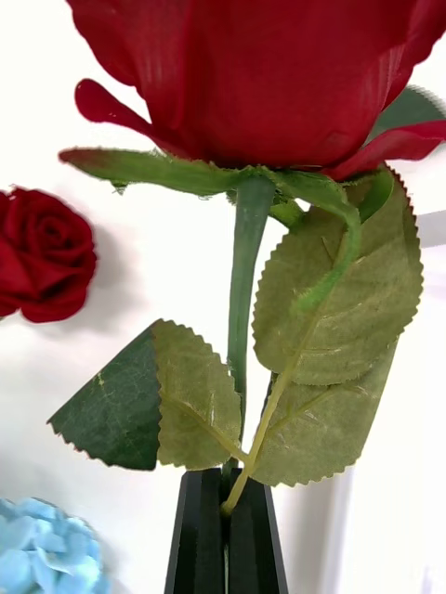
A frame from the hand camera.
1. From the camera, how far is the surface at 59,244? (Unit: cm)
around 22.8 cm
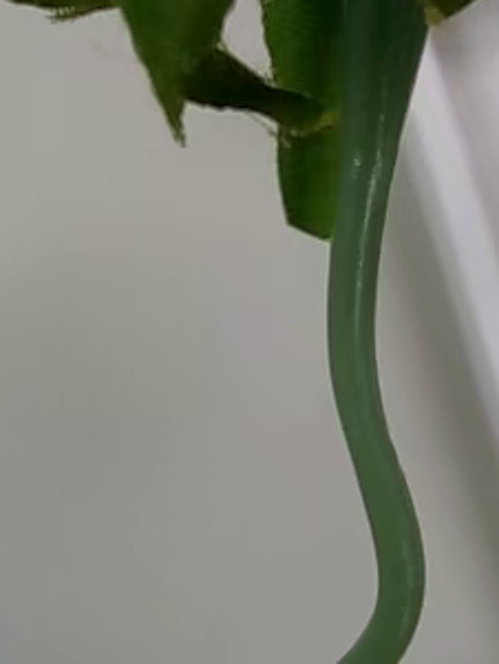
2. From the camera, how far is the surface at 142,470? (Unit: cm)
around 35.4 cm
